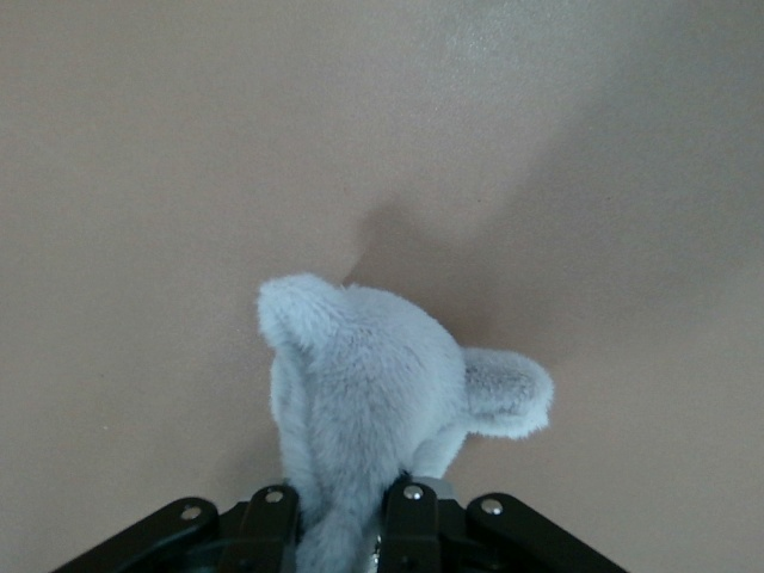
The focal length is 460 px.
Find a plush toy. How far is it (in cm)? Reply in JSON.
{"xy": [377, 394], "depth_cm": 12.9}
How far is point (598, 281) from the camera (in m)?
0.183
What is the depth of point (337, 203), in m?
0.186
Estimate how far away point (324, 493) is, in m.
0.122
